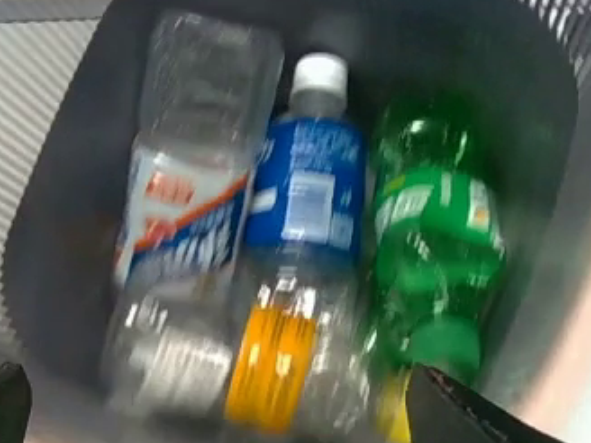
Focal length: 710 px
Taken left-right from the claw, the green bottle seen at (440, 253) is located 10 centimeters right.
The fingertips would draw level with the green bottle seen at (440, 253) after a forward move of 15 centimeters.
